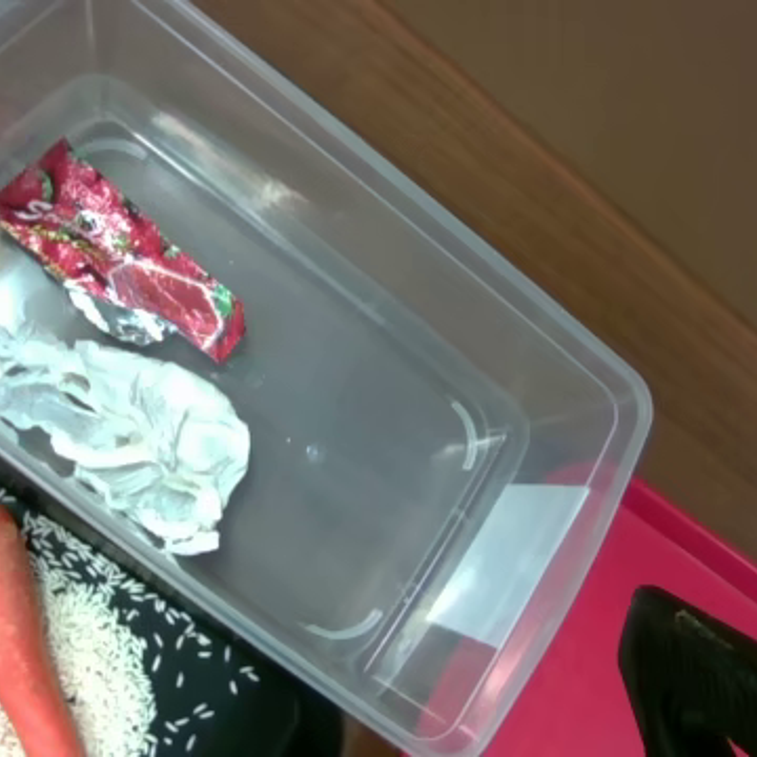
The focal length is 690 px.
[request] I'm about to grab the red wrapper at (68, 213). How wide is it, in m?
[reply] Roughly 0.049 m.
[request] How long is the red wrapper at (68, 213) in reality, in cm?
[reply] Around 13.7 cm long.
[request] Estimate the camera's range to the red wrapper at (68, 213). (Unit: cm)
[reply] Depth: 34.5 cm.
